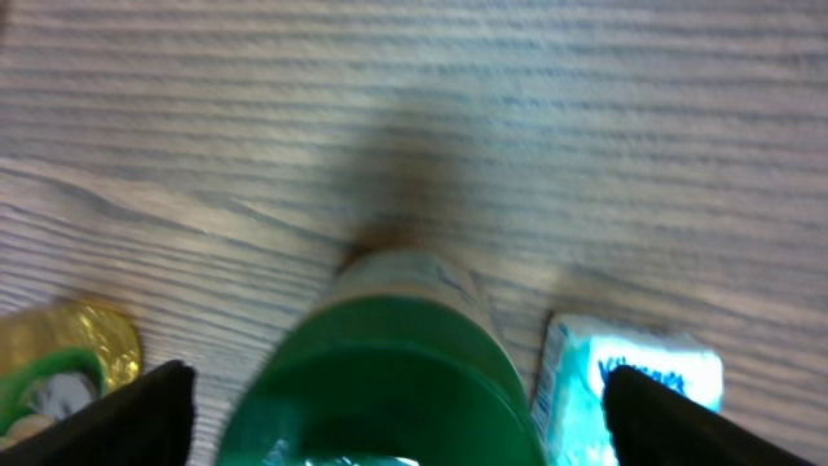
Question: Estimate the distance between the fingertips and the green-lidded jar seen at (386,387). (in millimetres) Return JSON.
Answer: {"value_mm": 26}

